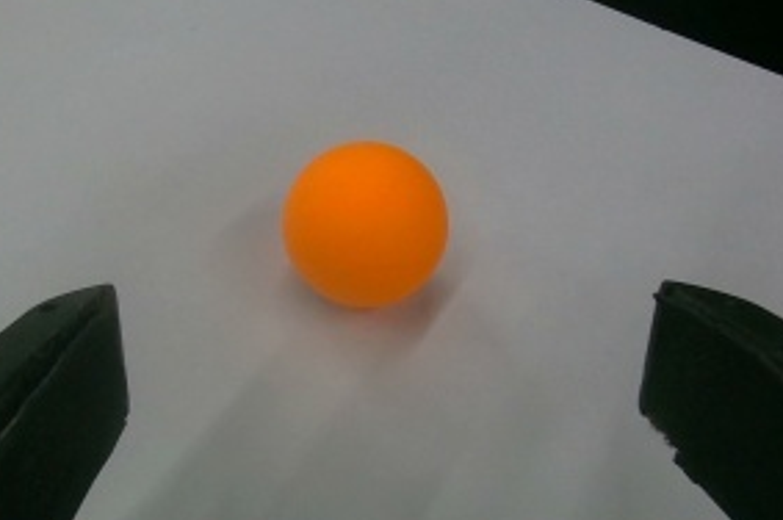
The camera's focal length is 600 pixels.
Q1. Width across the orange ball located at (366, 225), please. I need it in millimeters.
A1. approx. 37 millimeters

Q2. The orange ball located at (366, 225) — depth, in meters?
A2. approx. 0.13 meters

